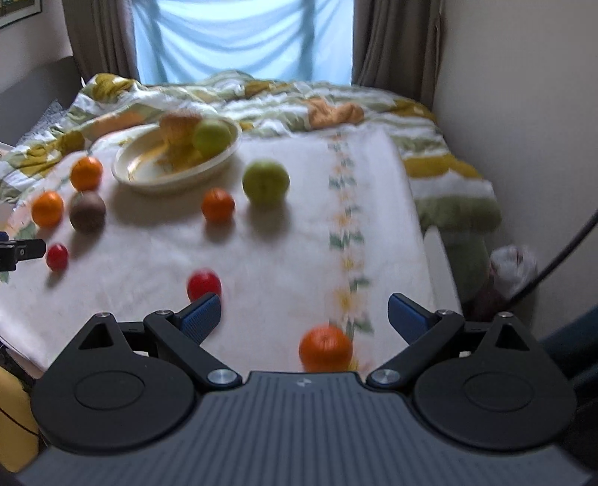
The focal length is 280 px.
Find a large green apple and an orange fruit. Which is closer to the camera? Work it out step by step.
Large green apple: at (266, 181), depth ≈ 28.5 cm
Orange fruit: at (324, 350), depth ≈ 16.9 cm
Comparison: 16.9 < 28.5
Closer to the camera: orange fruit
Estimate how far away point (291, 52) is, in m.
1.336
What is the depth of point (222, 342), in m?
0.198
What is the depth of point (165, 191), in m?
0.311
